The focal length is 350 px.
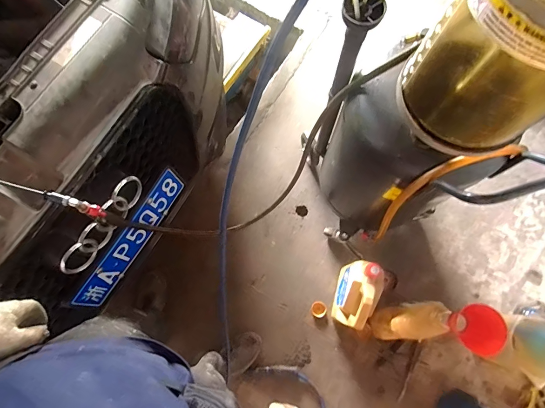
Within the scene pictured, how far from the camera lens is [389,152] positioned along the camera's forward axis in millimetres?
802

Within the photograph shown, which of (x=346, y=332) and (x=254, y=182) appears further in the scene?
(x=254, y=182)

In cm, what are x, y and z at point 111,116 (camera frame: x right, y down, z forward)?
(-37.3, -20.3, 78.8)

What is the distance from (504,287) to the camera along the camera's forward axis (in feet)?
4.34

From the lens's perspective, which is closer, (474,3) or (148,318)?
(474,3)

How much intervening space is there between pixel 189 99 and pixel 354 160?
1.802 ft

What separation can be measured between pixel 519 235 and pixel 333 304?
0.80 metres

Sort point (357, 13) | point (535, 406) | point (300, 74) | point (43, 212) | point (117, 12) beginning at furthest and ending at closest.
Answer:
point (300, 74) → point (535, 406) → point (117, 12) → point (43, 212) → point (357, 13)

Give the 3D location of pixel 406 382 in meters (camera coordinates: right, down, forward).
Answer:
(0.455, 0.608, 1.215)

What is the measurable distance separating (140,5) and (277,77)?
2.774ft

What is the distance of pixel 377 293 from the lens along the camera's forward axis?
1.08 metres

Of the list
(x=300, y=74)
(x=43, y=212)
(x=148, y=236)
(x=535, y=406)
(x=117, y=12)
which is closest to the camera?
(x=43, y=212)

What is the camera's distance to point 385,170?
2.909 feet

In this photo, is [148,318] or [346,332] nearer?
[148,318]

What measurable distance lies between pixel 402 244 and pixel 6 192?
127.2 cm

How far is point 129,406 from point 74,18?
85.5 centimetres

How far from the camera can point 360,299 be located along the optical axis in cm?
108.3

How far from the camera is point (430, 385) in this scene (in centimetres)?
122.3

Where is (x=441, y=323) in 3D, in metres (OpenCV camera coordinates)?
(0.501, 0.352, 1.058)

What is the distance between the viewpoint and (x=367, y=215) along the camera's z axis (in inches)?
46.81

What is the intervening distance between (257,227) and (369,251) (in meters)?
0.46

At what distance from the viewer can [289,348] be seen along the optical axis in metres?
1.27

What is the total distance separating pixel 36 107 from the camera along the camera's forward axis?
29.59 inches
